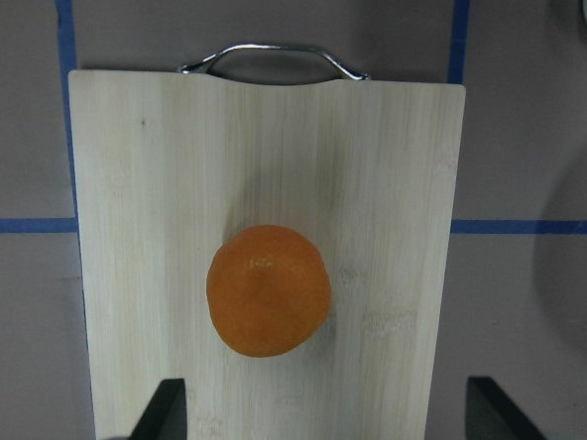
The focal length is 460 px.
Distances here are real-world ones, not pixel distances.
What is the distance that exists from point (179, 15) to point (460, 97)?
16.9 centimetres

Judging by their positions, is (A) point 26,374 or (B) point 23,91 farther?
(A) point 26,374

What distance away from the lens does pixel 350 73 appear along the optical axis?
0.881 ft

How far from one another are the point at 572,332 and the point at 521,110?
0.553 ft

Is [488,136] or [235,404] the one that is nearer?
[488,136]

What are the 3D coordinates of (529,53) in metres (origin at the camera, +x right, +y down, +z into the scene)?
(0.141, -0.100, 0.275)

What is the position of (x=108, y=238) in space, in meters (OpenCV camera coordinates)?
(-0.113, 0.011, 0.278)

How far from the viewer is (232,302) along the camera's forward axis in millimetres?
228

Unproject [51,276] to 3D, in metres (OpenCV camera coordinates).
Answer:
(-0.155, 0.037, 0.291)

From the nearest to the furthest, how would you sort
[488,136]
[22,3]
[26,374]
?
[22,3] < [488,136] < [26,374]

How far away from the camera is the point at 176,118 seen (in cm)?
26.2

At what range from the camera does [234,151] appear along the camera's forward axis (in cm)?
27.0

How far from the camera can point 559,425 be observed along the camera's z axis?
0.356 m

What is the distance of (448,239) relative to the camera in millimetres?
297

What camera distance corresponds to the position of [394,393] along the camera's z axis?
324 millimetres

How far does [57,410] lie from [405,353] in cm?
24.7

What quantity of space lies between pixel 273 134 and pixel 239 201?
1.78 inches

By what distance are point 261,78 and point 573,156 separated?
204 mm

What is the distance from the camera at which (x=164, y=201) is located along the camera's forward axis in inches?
10.78

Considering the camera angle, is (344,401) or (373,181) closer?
(373,181)

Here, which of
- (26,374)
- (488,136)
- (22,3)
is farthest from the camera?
(26,374)

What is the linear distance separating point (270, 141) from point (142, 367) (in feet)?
0.563

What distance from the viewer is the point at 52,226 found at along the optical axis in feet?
0.925
